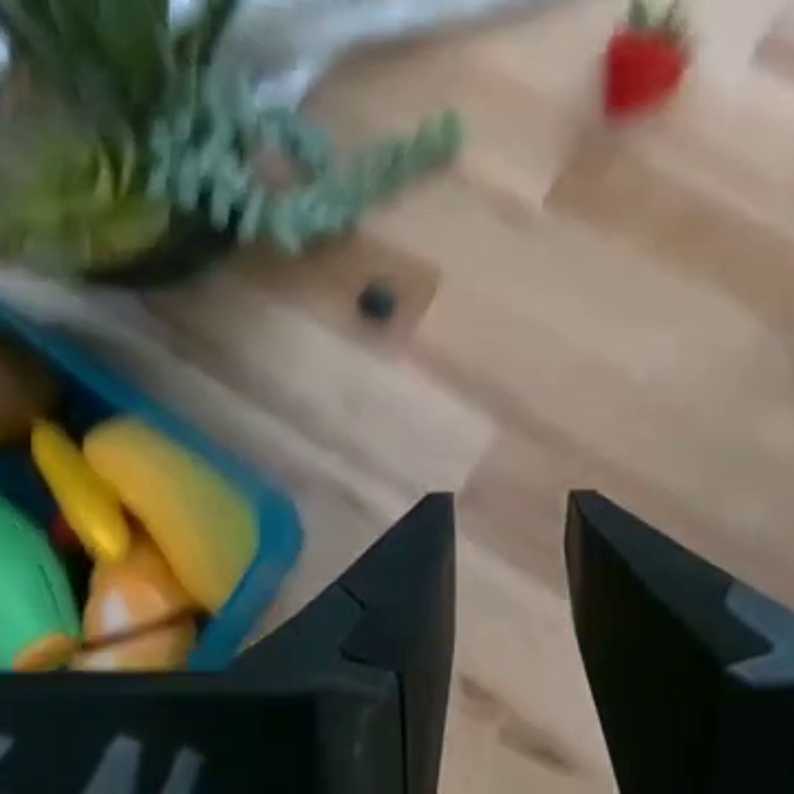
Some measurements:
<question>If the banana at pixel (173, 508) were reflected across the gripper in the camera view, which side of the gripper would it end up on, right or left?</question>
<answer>Right</answer>
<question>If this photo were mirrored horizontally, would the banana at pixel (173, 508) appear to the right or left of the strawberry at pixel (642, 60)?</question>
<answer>Right</answer>
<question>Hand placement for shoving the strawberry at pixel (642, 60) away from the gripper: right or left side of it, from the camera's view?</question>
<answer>Left</answer>
